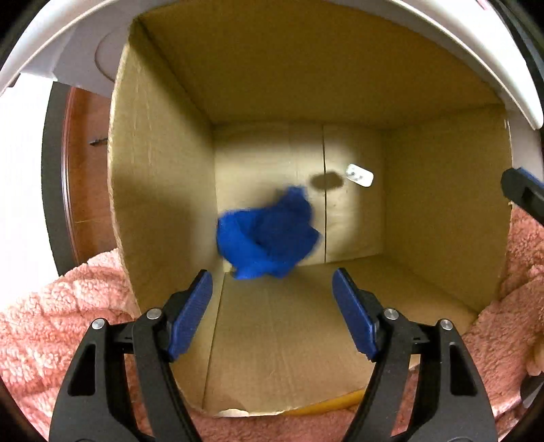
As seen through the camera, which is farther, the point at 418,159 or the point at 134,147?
the point at 418,159

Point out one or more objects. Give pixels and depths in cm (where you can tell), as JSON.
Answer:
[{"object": "blurred blue cloth", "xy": [267, 235], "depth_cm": 31.4}, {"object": "cardboard box", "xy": [163, 190]}, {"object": "pink fleece blanket", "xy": [51, 326]}]

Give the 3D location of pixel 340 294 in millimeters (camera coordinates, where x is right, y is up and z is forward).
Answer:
(34, -38, 100)

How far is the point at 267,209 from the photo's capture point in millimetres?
318

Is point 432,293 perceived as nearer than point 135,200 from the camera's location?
No

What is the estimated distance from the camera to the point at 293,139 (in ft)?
1.004

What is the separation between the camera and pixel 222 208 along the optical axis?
0.317 metres

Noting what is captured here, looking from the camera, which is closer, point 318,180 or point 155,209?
point 155,209

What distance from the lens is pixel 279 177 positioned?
1.034ft

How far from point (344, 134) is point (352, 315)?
1.011ft

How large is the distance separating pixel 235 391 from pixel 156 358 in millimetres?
147

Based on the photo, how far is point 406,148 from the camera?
27.2cm

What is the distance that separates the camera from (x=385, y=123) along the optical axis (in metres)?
0.272

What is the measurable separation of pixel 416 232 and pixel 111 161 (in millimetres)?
368

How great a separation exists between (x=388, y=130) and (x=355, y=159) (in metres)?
0.087

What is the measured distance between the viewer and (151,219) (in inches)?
4.82

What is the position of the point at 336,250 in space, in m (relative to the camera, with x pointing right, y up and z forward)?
(0.108, -0.050, 0.353)

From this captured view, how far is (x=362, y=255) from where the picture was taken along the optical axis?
0.363m
